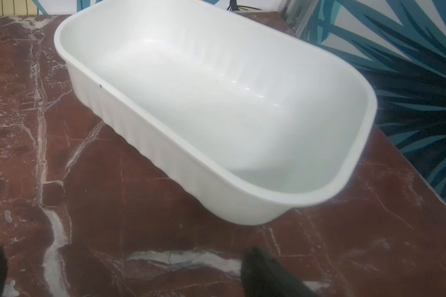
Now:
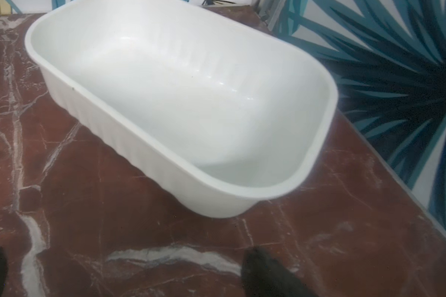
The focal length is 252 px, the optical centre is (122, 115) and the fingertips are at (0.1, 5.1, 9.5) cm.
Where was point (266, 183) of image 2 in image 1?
[301, 190]
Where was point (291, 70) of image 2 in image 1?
[325, 78]
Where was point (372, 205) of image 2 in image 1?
[412, 223]
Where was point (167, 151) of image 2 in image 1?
[197, 150]
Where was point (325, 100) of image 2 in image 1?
[363, 109]
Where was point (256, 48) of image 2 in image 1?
[286, 54]
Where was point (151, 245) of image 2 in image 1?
[173, 248]
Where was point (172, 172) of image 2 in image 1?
[199, 174]
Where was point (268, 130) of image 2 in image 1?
[297, 139]
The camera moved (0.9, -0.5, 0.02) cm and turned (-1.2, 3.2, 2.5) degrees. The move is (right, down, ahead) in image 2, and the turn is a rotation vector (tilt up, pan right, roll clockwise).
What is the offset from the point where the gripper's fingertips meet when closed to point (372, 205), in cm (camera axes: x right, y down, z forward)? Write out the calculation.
Match in image 1: (412, 223)
Lens distortion: small
Corrected for the turn = (412, 223) rotated by (1.2, -3.2, -2.5) degrees = (383, 199)
Parallax in x = 383 - 372 = 11 px
Pixels from centre = 383 - 122 = 261 px
Depth = (focal length · move right - pixels from centre · move ahead) / parallax = (252 · 0.9 - 261 · 0.02) / 11 = (226.8 - 5.22) / 11 = 221.58 / 11 = 20.1 cm
Right of the camera ≈ 20.1 cm
Down from the camera ≈ 6.7 cm
Offset = (right, down, depth) - fingertips = (20.1, 6.7, 20.1) - (0.1, 5.1, 9.5) = (20.0, 1.6, 10.6) cm
Between the fingers? no
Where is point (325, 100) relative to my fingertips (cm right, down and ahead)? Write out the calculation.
Match in image 1: (363, 109)
Lens distortion: small
Corrected for the turn = (363, 109) rotated by (1.2, -3.2, -2.5) degrees = (337, 94)
Parallax in x = 337 - 325 = 12 px
Pixels from centre = 337 - 122 = 215 px
Depth = (focal length · move right - pixels from centre · move ahead) / parallax = (252 · 0.9 - 215 · 0.02) / 12 = (226.8 - 4.3) / 12 = 222.5 / 12 = 18.5 cm
Right of the camera = (x - centre x) · depth / focal length = (325 - 122) · 18.5 / 252 = 14.9 cm
Down from the camera = (y - centre y) · depth / focal length = (100 - 115) · 18.5 / 252 = -1.1 cm
Offset = (right, down, depth) - fingertips = (14.9, -1.1, 18.5) - (0.1, 5.1, 9.5) = (14.8, -6.2, 9.0) cm
Between the fingers? no
